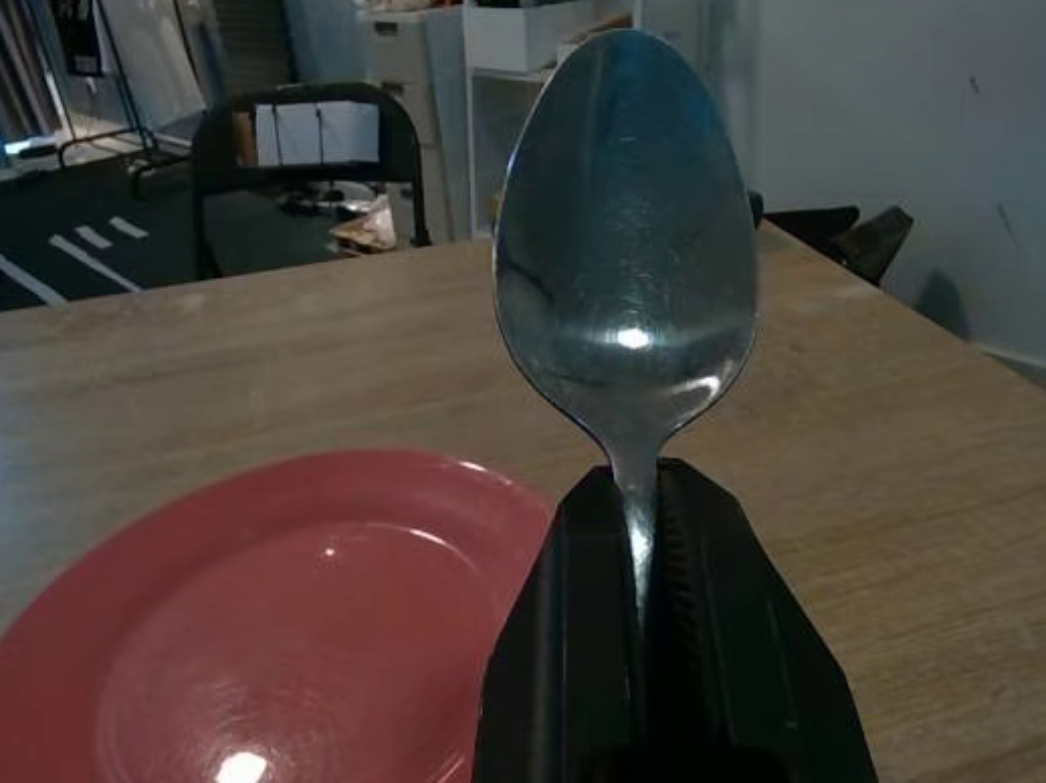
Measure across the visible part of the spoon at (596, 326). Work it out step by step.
True size ≈ 3.8 cm
Opposite edges: (501, 326), (754, 326)
Size in the image = 754 - 501 = 253 px
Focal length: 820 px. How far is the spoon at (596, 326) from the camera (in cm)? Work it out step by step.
Distance from the camera = focal length * true size / size in the image = 820 * 3.8 / 253 = 12.3 cm
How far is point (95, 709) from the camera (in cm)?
27.3
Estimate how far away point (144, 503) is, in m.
0.38
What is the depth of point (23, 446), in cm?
43.8
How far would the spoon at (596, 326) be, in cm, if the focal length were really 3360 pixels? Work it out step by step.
Distance from the camera = focal length * true size / size in the image = 3360 * 3.8 / 253 = 50.5 cm
